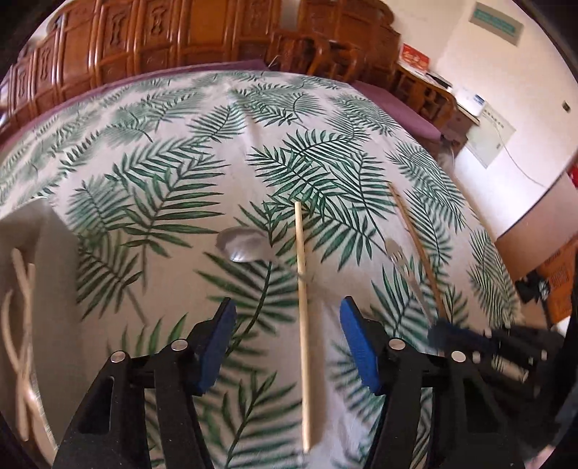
closest to lens, point column 244, row 258 or point column 208, row 114:
Point column 244, row 258.
closest to lens, point column 217, row 265 or point column 379, row 334:
Point column 379, row 334.
closest to lens, point column 398, row 227 or point column 452, row 165:
Point column 398, row 227.
